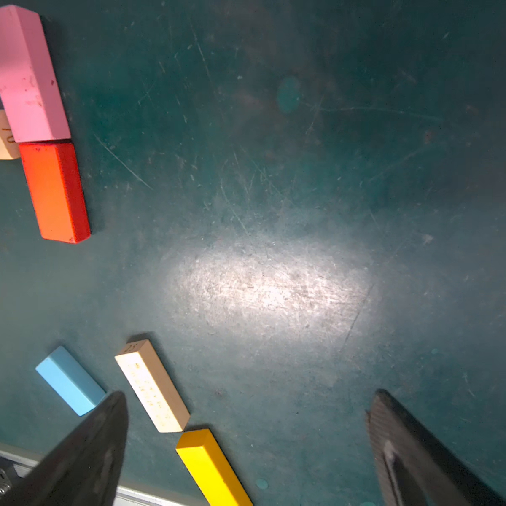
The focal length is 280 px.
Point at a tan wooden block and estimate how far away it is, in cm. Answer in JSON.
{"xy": [138, 361], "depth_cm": 21.4}
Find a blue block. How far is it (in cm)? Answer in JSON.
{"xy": [60, 370], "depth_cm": 24.7}
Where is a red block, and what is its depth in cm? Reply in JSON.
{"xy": [48, 159], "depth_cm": 17.2}
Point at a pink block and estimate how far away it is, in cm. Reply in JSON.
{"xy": [12, 32], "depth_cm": 14.9}
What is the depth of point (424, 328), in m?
0.162
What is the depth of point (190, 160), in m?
0.164
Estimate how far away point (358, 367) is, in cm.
18.2
